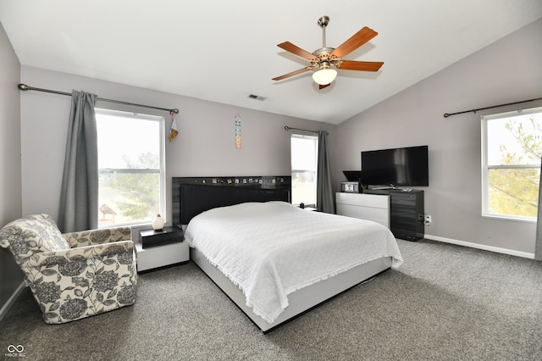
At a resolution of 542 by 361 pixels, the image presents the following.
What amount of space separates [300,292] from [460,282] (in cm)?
199

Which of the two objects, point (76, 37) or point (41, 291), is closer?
point (41, 291)

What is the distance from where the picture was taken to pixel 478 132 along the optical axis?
3709mm

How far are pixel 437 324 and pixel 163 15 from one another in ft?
12.3

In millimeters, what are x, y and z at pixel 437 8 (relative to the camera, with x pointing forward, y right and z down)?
(2746, 1971, -2031)

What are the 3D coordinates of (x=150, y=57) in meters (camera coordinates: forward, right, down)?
(2.81, -1.46, -1.49)

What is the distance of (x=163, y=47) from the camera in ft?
8.84

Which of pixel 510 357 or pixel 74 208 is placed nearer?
pixel 510 357

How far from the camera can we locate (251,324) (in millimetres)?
1926

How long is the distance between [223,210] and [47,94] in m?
2.51

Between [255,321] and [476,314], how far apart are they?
6.27ft

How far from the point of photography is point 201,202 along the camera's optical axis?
366cm

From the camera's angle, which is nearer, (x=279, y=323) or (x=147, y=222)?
(x=279, y=323)

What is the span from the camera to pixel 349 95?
4.48m

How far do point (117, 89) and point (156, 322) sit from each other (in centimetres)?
292

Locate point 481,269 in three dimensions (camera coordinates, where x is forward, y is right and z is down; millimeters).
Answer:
(2928, 2658, 1128)

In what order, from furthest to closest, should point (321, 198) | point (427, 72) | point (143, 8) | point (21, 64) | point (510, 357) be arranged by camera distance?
point (321, 198) > point (427, 72) > point (21, 64) > point (143, 8) > point (510, 357)

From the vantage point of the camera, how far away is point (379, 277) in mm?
2752

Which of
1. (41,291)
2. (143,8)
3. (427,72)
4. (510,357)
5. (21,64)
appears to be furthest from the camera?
(427,72)

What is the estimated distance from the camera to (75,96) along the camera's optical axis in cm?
279

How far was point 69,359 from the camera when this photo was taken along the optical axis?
1541mm

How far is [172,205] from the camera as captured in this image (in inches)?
140

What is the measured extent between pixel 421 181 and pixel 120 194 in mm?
4955
